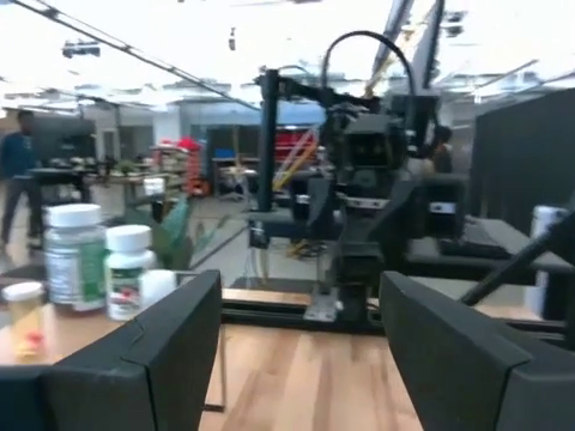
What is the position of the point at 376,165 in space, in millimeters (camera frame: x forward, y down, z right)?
(421, -53, 95)

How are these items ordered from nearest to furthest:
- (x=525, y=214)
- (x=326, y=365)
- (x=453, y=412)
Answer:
1. (x=453, y=412)
2. (x=326, y=365)
3. (x=525, y=214)

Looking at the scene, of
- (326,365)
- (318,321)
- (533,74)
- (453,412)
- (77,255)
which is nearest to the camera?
(453,412)

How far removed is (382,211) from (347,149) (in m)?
0.09

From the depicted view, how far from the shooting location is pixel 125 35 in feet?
14.64

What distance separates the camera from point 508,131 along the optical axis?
3890mm

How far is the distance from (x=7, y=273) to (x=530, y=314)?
3.98 metres

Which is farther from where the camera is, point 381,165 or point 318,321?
point 318,321

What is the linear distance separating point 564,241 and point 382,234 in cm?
46.3

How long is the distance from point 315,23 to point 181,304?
4.83m

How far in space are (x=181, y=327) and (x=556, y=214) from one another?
1840 mm

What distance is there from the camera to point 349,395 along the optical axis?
0.51 m

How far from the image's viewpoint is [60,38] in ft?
15.24

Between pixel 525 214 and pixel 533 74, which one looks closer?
pixel 525 214

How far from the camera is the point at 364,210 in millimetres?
420

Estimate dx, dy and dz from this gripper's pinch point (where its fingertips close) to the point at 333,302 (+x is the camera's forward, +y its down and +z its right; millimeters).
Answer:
(645, 148, 84)

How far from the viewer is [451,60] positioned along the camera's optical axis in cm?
436.2

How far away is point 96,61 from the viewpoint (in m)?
4.89

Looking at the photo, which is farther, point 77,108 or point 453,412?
point 77,108

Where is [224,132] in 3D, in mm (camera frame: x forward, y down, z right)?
(5139, -1106, -842)

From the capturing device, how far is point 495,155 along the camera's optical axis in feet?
13.20

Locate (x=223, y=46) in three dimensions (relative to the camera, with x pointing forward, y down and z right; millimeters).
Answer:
(4745, -2086, -793)

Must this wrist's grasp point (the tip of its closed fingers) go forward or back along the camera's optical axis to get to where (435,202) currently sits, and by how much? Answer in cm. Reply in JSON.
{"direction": "forward", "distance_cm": 27.7}

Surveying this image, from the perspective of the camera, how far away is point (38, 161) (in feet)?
11.67

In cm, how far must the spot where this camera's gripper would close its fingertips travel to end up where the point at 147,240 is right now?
31.7

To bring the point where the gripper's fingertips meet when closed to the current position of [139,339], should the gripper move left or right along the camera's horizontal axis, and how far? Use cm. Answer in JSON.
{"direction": "left", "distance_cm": 3.0}

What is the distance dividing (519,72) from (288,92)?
4283mm
